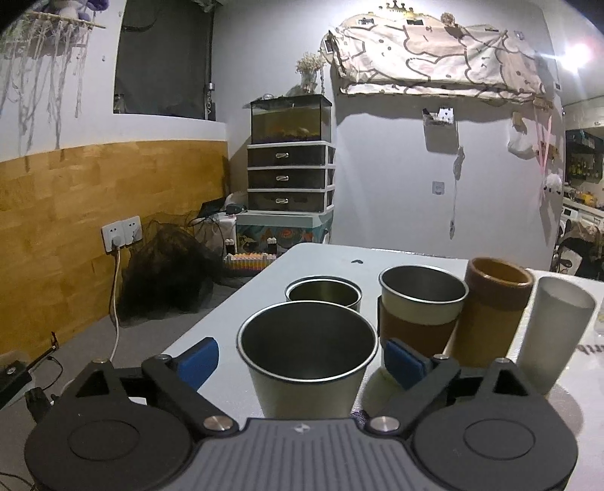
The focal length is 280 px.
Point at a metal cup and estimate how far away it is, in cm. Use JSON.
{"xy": [324, 289], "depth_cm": 28.7}
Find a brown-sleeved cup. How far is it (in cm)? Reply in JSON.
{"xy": [420, 304], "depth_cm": 20.7}
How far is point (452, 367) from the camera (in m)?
0.087
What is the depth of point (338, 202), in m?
1.235
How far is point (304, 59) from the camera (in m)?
0.921
